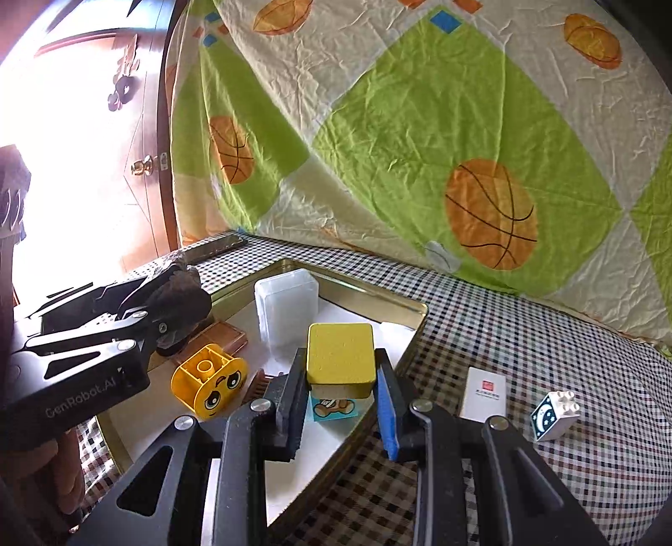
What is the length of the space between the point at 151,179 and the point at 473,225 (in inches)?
32.96

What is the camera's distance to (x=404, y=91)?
28.1cm

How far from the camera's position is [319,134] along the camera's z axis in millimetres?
378

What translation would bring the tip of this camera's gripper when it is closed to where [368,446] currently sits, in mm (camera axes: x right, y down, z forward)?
(21, 82, 39)

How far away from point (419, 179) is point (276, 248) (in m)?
0.304

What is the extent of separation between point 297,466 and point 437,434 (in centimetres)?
13.2

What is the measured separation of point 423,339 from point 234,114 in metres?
0.541

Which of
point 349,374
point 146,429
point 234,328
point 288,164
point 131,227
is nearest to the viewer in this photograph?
point 349,374

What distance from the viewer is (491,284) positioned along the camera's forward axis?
0.376m

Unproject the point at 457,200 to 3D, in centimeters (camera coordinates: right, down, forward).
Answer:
(17.0, -12.8, 32.7)

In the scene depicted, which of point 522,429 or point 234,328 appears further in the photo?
point 234,328

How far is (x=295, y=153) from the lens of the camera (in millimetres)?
424

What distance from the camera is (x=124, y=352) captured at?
0.062 meters

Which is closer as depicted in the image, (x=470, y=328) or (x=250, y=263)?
(x=470, y=328)

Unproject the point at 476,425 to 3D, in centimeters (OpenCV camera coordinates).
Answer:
(4.5, 4.5, 6.8)

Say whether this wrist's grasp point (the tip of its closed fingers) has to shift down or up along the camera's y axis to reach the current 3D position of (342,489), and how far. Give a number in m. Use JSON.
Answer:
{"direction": "down", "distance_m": 0.099}

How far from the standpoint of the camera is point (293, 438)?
2.75 inches

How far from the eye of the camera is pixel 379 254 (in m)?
0.462

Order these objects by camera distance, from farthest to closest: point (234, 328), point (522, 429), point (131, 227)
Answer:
point (131, 227), point (234, 328), point (522, 429)

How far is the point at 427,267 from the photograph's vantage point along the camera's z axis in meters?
0.430

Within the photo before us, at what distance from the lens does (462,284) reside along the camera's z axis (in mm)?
400

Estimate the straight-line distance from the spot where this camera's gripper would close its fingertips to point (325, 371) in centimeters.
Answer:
2.9

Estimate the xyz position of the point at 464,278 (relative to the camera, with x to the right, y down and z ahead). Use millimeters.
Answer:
(213, -18, 401)

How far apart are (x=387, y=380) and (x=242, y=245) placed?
0.492 meters

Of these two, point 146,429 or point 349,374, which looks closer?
point 349,374

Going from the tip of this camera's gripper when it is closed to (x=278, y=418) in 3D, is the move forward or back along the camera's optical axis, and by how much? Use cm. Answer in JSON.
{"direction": "back", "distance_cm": 5.6}
